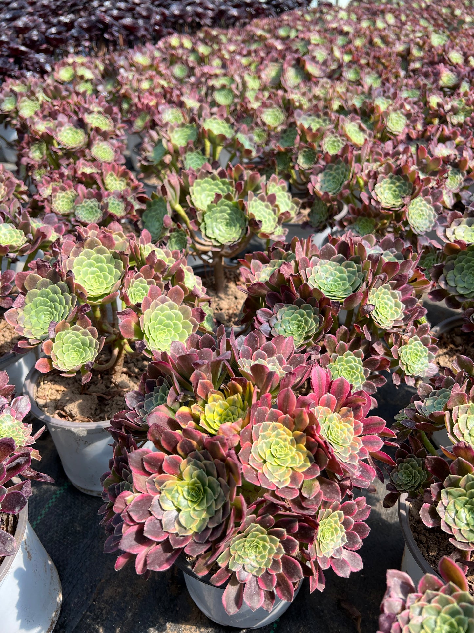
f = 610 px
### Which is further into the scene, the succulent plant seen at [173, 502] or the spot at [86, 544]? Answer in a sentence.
Seen from the camera, of the succulent plant seen at [173, 502] and the spot at [86, 544] the further one is the spot at [86, 544].

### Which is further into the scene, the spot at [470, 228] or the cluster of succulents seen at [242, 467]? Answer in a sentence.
Seen from the camera, of the spot at [470, 228] and the cluster of succulents seen at [242, 467] the further one is the spot at [470, 228].

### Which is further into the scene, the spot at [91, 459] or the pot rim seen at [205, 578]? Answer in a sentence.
Seen from the camera, of the spot at [91, 459] and the pot rim seen at [205, 578] the further one is the spot at [91, 459].

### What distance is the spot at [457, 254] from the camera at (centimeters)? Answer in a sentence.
In camera coordinates, the spot at [457, 254] has a depth of 86 centimeters.

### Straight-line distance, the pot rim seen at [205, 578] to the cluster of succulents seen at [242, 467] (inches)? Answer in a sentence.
The pot rim seen at [205, 578] and the cluster of succulents seen at [242, 467] sit about 6 inches from each other.

